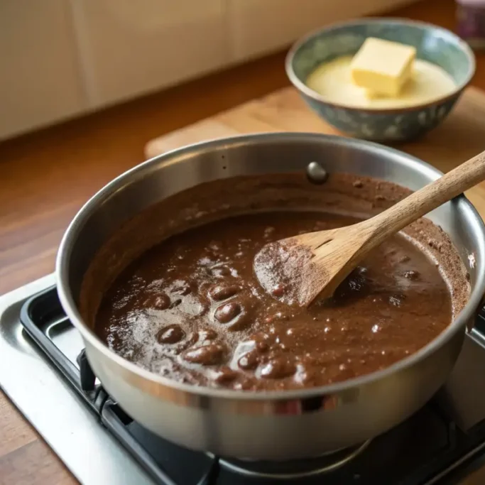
Is it the wooden spoon near column 350, row 244 or the butter stick near column 383, row 66 that's farther from the camera? -> The butter stick.
Say the depth of the blue speckled bowl near column 381, row 118. -> Maybe 78.4 cm.
Need depth of the metal pot rim near column 263, row 394 from the camera. -> 51.9 cm from the camera.
Let me know the depth of the surface at column 64, row 400. -> Maybe 60.7 cm.
Report the depth value at the surface at column 6, row 64. -> About 79.8 cm.
What depth would a depth sensor at the camera report for the surface at column 392, row 335? -> I'd say 61.5 cm.
